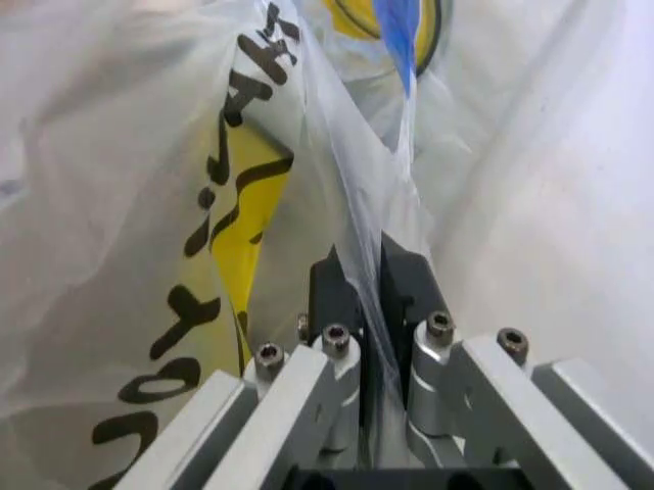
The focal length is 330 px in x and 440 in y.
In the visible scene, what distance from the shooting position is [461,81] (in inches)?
12.80

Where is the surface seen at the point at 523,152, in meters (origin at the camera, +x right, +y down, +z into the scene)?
(0.200, -0.070, 0.326)

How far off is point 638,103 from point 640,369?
18.3cm

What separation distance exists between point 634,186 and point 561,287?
9.1 centimetres

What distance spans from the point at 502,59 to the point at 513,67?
12 millimetres

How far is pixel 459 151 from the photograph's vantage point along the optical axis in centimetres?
34.5

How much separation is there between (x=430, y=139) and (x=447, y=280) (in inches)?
5.35

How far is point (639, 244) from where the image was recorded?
0.284 metres

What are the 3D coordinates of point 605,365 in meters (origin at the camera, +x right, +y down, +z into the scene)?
(0.279, 0.089, 0.322)

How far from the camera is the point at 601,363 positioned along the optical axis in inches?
12.75

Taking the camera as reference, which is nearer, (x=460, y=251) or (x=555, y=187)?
(x=555, y=187)

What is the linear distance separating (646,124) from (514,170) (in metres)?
0.098

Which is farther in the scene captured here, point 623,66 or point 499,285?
point 499,285

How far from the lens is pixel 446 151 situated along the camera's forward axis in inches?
13.86

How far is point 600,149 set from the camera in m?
0.286

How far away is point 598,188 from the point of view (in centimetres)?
29.3

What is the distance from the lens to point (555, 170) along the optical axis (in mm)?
311

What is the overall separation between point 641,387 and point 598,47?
238 mm

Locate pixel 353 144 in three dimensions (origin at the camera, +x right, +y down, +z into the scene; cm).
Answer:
(0.8, -2.2, 9.4)

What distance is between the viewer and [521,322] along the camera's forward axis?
14.36 inches
